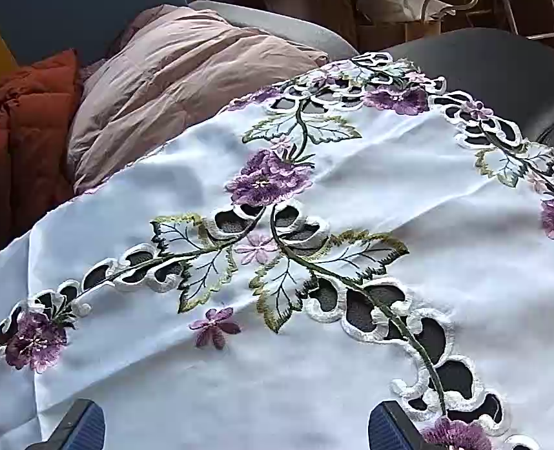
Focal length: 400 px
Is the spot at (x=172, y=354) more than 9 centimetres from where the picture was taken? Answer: yep
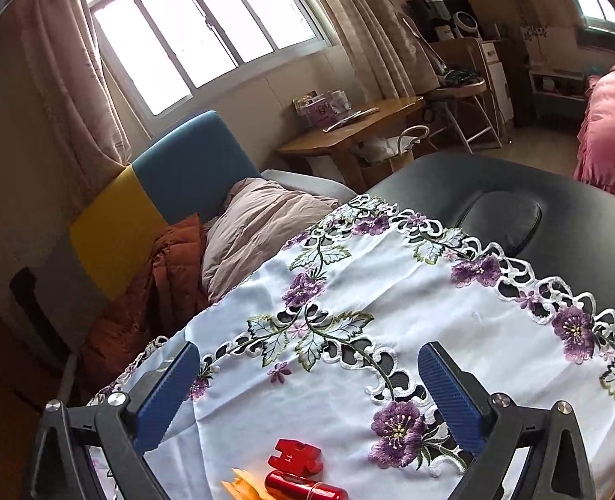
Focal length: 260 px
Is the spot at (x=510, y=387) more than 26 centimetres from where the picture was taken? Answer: nope
